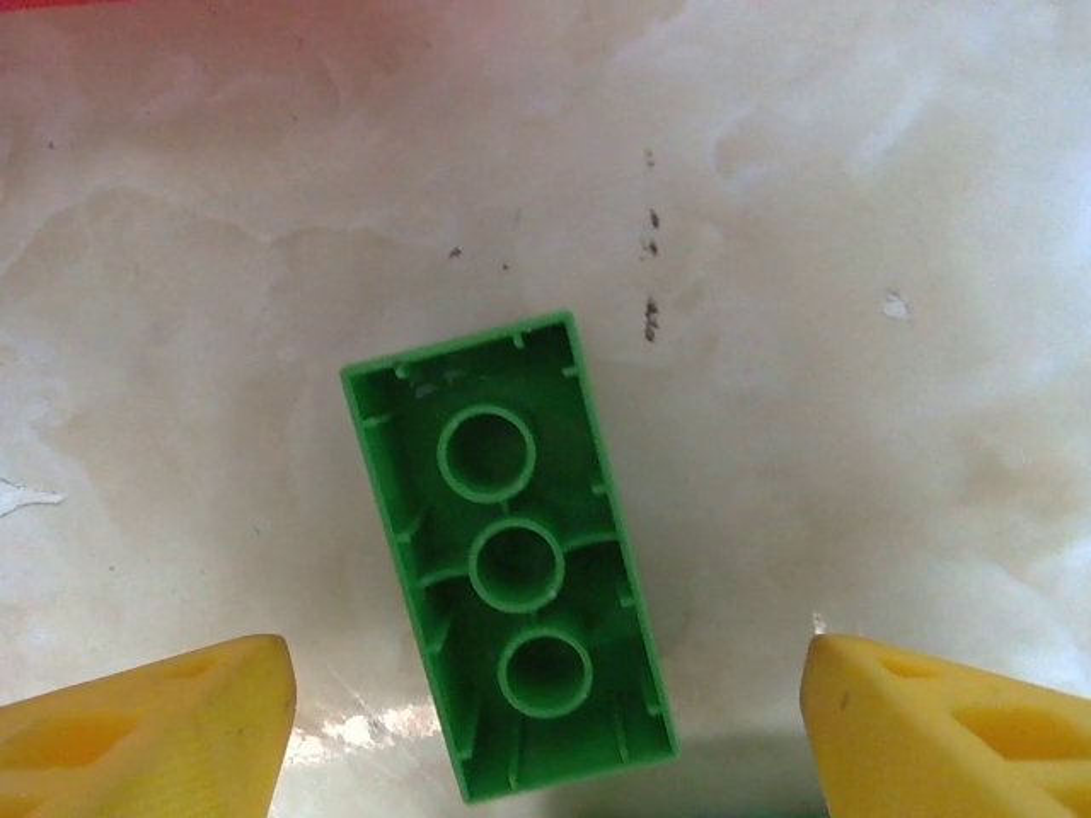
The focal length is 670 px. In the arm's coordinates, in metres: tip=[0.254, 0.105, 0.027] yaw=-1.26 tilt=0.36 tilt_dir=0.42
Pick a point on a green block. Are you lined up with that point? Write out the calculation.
Green block: at (479, 435)
Where the gripper would land: (551, 652)
Gap right in the picture ~ -0.011 m
Gap up in the picture ~ 0.032 m
Picture right, in the arm's axes = (cos(yaw), sin(yaw)) = (cos(-1.26), sin(-1.26)) = (0.306, -0.952)
Picture up, in the arm's axes = (-sin(yaw), cos(yaw)) = (0.952, 0.306)
Move = gap right * picture right + gap up * picture up = -0.011 * (0.306, -0.952) + 0.032 * (0.952, 0.306) = (0.027, 0.020) m
New position = tip + move = (0.254, 0.105) + (0.027, 0.020) = (0.281, 0.125) m
Distance to move = sqrt(0.027**2 + 0.020**2) = 0.034 m
Lined up (within 0.02 m)? 0.034 >= 0.02, so no
